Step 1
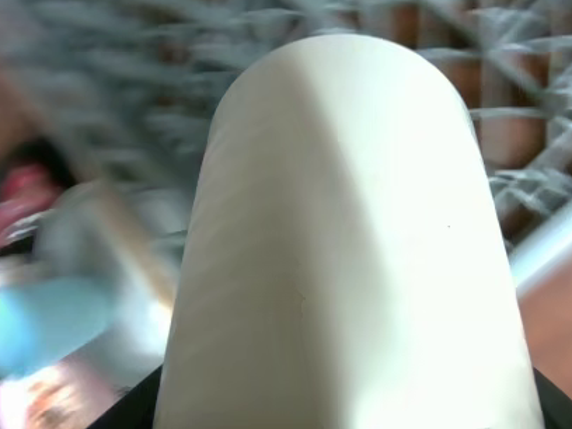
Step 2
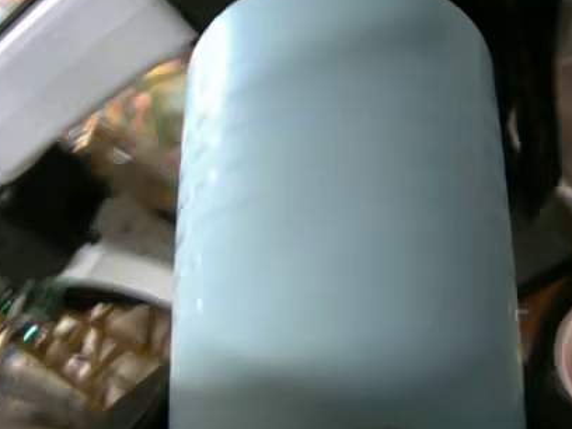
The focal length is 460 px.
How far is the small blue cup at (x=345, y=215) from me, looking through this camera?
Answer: approx. 7.3 cm
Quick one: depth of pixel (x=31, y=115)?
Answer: approx. 26.7 cm
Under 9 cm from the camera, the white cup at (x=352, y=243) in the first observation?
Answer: yes
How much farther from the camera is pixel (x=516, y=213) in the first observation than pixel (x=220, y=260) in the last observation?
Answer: 18.9 cm
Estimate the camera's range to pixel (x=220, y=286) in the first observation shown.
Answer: approx. 7.2 cm
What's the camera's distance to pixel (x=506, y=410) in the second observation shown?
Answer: approx. 7.2 cm
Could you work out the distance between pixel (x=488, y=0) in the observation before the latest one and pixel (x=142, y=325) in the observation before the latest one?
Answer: approx. 37.8 cm
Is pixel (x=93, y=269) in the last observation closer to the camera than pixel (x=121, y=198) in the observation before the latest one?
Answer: no
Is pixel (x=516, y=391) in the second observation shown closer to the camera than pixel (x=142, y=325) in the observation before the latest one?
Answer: yes
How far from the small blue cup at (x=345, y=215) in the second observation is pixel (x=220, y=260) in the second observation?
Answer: approx. 2.3 cm
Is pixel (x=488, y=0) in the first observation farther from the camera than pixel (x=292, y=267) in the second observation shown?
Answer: yes
